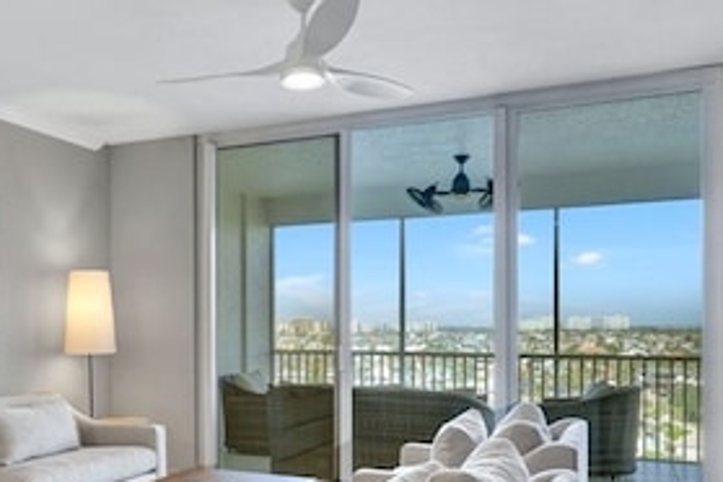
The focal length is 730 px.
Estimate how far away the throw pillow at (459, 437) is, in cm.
255.1
